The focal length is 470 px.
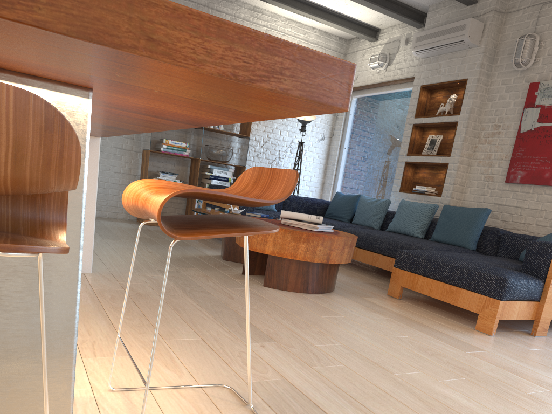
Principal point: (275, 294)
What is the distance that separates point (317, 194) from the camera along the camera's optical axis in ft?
24.9

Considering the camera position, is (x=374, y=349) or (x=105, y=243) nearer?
(x=374, y=349)

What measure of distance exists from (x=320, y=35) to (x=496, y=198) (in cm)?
382

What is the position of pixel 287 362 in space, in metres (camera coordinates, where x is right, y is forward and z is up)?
(0.05, 2.00, -0.29)

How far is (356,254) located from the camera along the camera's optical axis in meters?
4.90

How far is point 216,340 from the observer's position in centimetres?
214

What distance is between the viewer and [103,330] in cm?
205

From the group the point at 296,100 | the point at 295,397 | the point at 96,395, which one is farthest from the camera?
the point at 295,397

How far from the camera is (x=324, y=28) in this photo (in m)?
6.79

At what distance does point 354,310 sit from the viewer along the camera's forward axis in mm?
3136

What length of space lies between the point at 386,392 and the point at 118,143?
532 centimetres

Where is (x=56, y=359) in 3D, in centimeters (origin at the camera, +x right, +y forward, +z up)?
(-48, 103, -14)

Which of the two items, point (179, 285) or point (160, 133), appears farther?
point (160, 133)

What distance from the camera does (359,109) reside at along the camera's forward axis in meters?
6.99

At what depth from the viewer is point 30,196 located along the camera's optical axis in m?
0.78

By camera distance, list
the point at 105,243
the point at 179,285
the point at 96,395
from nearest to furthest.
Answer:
the point at 96,395 < the point at 179,285 < the point at 105,243

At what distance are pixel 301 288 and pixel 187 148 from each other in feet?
11.5

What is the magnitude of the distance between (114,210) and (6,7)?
19.7 feet

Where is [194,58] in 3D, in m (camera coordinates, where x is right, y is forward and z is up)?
(-0.11, 0.62, 0.31)

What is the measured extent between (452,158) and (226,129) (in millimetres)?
3107

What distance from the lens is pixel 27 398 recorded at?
1.03 metres

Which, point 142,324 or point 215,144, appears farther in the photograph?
point 215,144

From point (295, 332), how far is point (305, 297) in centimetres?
89
